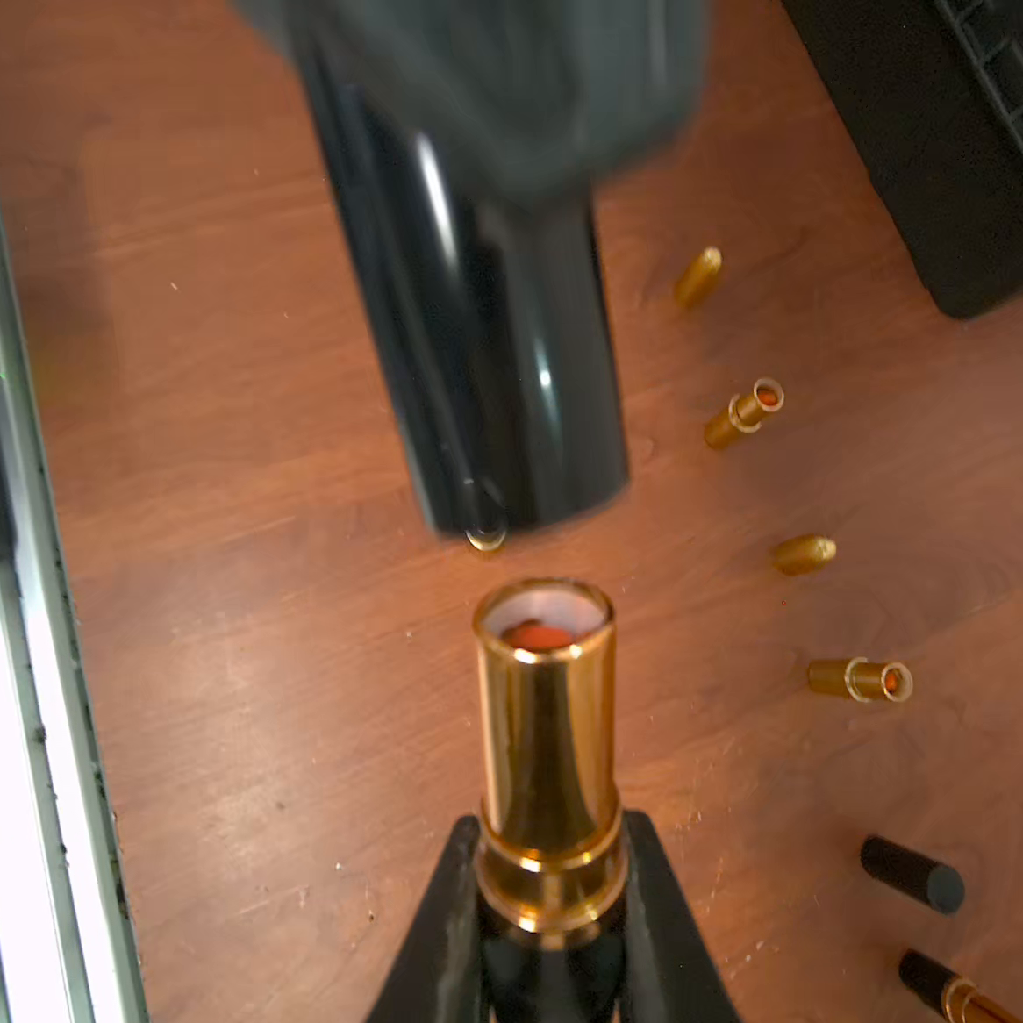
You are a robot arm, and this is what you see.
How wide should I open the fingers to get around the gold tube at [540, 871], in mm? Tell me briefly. The width across the gold tube at [540, 871] works out to 15 mm.
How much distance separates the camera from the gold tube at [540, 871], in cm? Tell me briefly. The gold tube at [540, 871] lies at roughly 7.0 cm from the camera.
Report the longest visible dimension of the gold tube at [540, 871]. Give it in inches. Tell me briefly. The estimated length of the gold tube at [540, 871] is 1.6 in.
